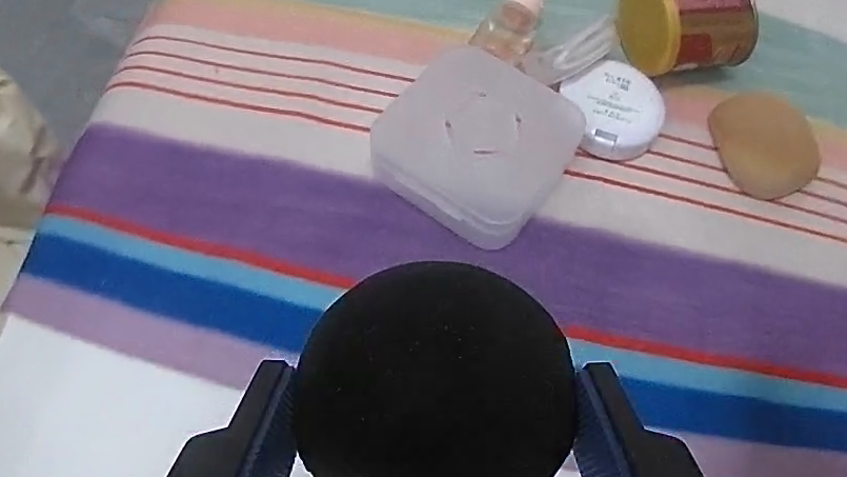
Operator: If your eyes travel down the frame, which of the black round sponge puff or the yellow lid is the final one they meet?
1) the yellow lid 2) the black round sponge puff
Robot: 2)
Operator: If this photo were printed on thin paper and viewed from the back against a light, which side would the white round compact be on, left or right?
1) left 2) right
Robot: 1)
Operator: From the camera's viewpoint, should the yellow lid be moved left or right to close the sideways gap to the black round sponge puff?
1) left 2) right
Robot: 1)
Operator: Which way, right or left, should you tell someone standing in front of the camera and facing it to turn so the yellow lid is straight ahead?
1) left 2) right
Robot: 1)
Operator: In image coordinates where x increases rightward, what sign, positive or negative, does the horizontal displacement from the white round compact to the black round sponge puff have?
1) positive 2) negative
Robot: 2)
